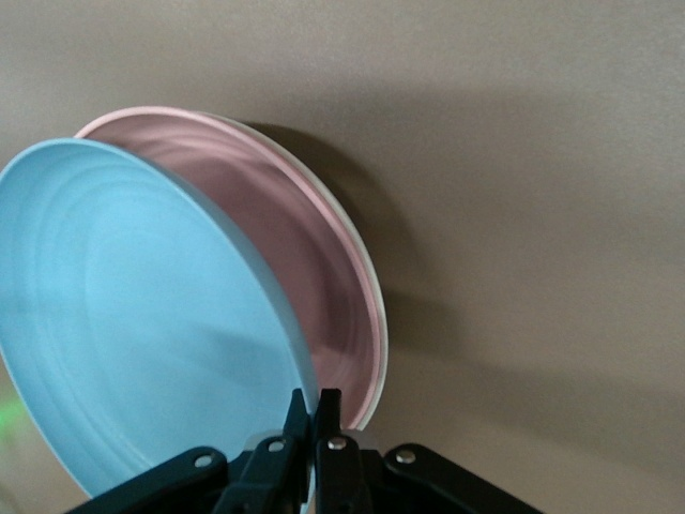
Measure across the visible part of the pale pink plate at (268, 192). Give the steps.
Physical size ~ 14.2 cm
Edge pixels: (150, 107), (387, 362)
Apparent size = sqrt((387 - 150)**2 + (362 - 107)**2) = 348 px
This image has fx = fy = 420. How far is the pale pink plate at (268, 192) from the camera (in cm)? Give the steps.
Depth = focal length * physical size / apparent size = 420 * 14.2 / 348 = 17.1 cm
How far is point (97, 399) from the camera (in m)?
0.204
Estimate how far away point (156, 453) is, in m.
0.200
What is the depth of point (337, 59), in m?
0.180
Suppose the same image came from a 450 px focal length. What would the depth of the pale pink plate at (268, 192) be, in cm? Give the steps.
Depth = focal length * physical size / apparent size = 450 * 14.2 / 348 = 18.4 cm
